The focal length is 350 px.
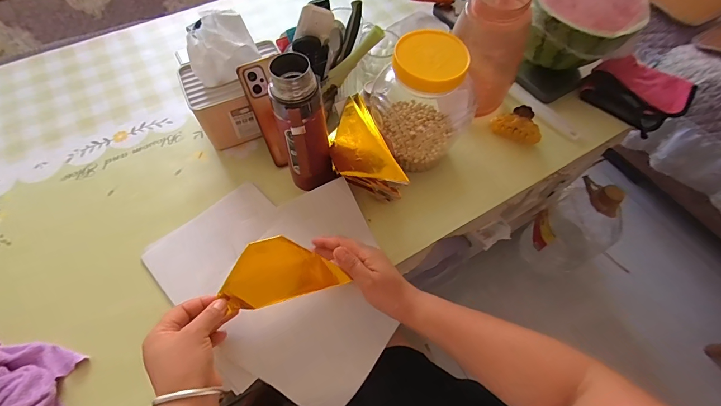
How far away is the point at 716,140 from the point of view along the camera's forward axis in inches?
33.97

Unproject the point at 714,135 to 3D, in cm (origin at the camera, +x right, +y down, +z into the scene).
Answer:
(88.1, -16.9, 86.5)

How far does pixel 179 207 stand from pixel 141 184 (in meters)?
0.079

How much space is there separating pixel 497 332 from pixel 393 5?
0.738 meters

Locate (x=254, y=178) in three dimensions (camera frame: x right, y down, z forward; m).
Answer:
(-0.180, -0.042, 0.590)

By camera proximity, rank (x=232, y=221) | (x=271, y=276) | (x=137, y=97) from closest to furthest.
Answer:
(x=271, y=276) < (x=232, y=221) < (x=137, y=97)

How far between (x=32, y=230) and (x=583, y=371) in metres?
0.752

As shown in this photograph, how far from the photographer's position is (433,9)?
0.784 m

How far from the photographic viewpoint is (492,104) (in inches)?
24.51

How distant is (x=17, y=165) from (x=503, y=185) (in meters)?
0.823

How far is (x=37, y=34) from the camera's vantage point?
3.299 feet

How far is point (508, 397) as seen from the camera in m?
0.378

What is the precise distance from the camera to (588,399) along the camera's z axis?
322 mm

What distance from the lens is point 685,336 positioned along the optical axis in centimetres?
104.3

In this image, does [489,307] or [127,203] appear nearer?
[127,203]

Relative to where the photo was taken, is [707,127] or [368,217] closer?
[368,217]

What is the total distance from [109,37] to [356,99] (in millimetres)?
640

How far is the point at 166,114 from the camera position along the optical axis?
0.648 m

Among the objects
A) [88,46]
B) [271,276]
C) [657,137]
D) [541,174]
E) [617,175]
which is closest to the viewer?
[271,276]

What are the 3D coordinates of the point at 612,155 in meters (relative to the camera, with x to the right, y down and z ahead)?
(0.830, -0.155, 1.142)

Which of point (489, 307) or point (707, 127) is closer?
point (707, 127)

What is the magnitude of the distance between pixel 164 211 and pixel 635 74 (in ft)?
2.865

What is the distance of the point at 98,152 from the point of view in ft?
1.989
